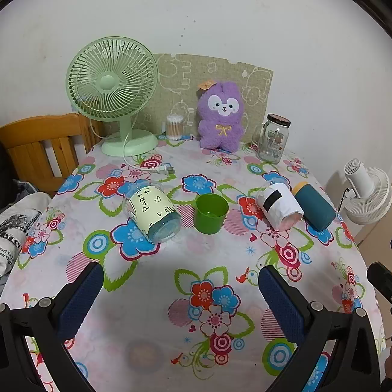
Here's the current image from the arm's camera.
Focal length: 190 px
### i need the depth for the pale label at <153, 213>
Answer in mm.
about 241 mm

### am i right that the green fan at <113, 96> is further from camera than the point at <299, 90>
no

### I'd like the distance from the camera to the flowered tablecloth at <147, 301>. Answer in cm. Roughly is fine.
about 20 cm

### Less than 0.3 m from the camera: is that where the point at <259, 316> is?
yes

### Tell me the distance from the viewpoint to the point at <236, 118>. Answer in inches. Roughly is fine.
about 20 in

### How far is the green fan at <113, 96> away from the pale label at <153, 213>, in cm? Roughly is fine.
about 29 cm

